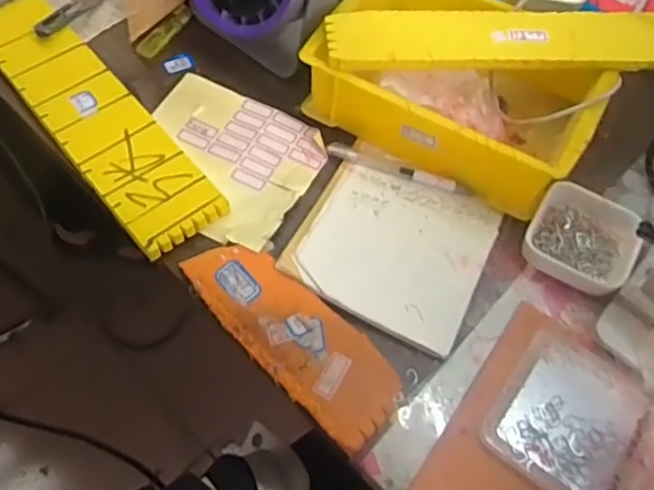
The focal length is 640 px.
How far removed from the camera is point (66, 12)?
2.109ft

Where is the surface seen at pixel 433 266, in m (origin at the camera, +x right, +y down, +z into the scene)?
(0.086, 0.017, 0.526)

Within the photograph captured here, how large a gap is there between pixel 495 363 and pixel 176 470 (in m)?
0.802

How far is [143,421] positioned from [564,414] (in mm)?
849

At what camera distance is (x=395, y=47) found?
53.4 cm

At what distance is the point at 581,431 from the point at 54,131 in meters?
0.498

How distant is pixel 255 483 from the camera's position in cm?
53.2

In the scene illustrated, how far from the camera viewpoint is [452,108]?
1.849 ft

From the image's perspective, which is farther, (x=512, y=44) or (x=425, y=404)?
(x=512, y=44)

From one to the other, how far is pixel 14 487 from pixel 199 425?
1.012ft

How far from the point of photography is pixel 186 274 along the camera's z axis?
0.507 m

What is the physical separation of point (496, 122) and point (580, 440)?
27.3cm

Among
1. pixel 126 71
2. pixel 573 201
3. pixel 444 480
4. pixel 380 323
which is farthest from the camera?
pixel 126 71

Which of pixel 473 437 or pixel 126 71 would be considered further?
pixel 126 71

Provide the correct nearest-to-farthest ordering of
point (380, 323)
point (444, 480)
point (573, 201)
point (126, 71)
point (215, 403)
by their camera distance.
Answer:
point (444, 480) < point (380, 323) < point (573, 201) < point (126, 71) < point (215, 403)

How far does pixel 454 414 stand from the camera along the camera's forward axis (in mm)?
471

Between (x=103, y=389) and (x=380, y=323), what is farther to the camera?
(x=103, y=389)

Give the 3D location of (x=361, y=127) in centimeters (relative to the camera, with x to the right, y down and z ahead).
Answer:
(3.1, -10.7, 57.6)

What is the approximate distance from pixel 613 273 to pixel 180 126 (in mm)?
397

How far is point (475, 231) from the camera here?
1.813 ft

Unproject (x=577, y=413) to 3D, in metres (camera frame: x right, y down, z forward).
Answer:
(0.181, 0.121, 0.478)

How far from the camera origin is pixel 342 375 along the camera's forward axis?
0.470 m

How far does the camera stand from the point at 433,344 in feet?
1.631
